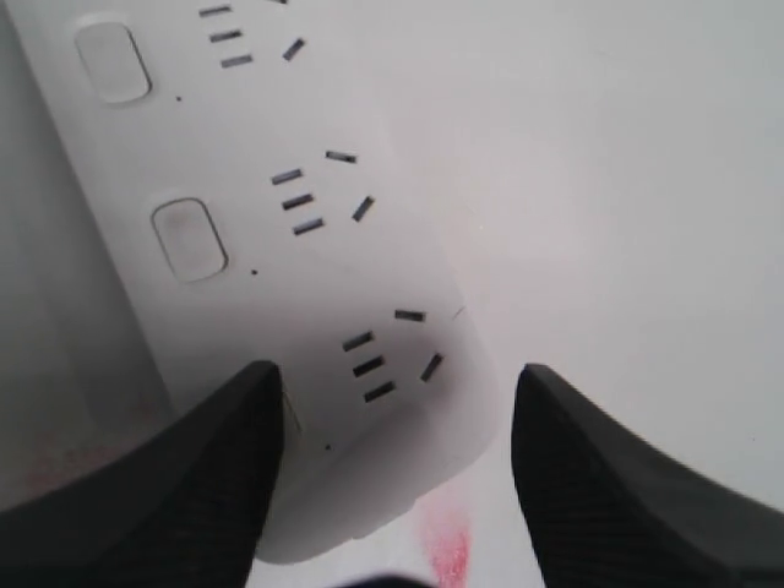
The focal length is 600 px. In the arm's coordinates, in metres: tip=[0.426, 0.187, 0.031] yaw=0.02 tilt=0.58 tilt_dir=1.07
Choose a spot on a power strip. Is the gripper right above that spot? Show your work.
Power strip: at (369, 308)
Going straight down, the gripper lands at: (369, 425)
Gap right in the image ≈ 0.000 m
Gap up in the image ≈ 0.027 m
Image right, in the arm's axes = (cos(yaw), sin(yaw)) = (cos(0.02), sin(0.02)) = (1.000, 0.020)
Image up, in the arm's axes = (-sin(yaw), cos(yaw)) = (-0.020, 1.000)
Move = gap right × image right + gap up × image up = 0.000 × (1.000, 0.020) + 0.027 × (-0.020, 1.000) = (-0.001, 0.027) m
Target = tip + move = (0.426, 0.187) + (-0.001, 0.027) = (0.425, 0.214) m
Distance to move = √((-0.001)² + 0.027²) = 0.027 m
Lined up (within 0.02 m)? 0.027 ≥ 0.02, so no
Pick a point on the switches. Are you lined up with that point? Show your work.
Switches: at (190, 239)
Going straight down, the gripper lands at: (369, 425)
Gap right in the image ≈ -0.041 m
Gap up in the image ≈ 0.041 m
Image right, in the arm's axes = (cos(yaw), sin(yaw)) = (cos(0.02), sin(0.02)) = (1.000, 0.020)
Image up, in the arm's axes = (-sin(yaw), cos(yaw)) = (-0.020, 1.000)
Move = gap right × image right + gap up × image up = -0.041 × (1.000, 0.020) + 0.041 × (-0.020, 1.000) = (-0.042, 0.040) m
Target = tip + move = (0.426, 0.187) + (-0.042, 0.040) = (0.384, 0.227) m
Distance to move = √((-0.042)² + 0.040²) = 0.058 m
Lined up (within 0.02 m)? 0.058 ≥ 0.02, so no
